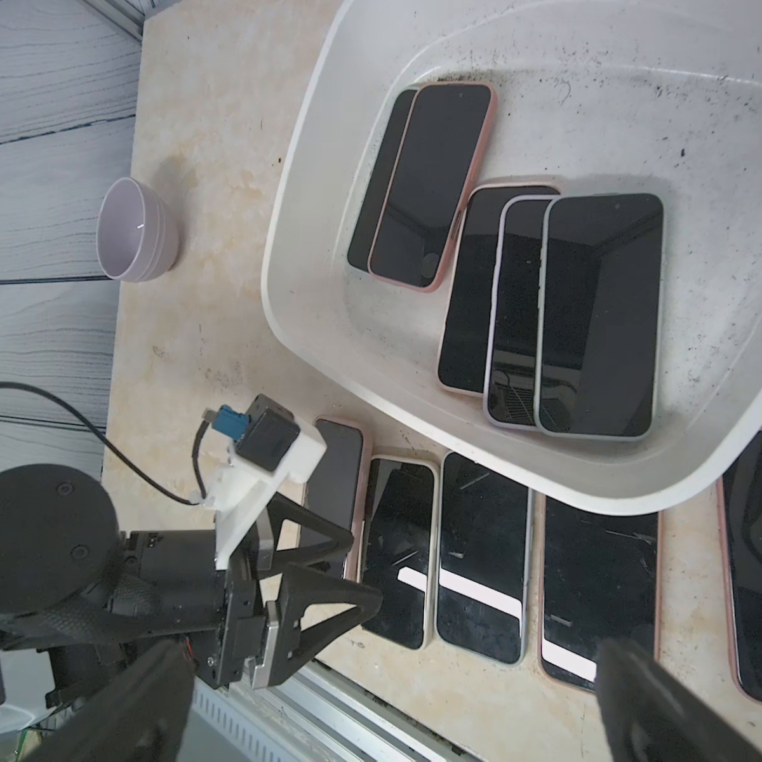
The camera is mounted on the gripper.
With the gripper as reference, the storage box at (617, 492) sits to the right.
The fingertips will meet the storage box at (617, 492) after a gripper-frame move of 120 mm right, 59 mm down and 127 mm forward.
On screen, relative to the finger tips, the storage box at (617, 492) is higher.
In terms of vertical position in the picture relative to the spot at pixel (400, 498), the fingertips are further down.
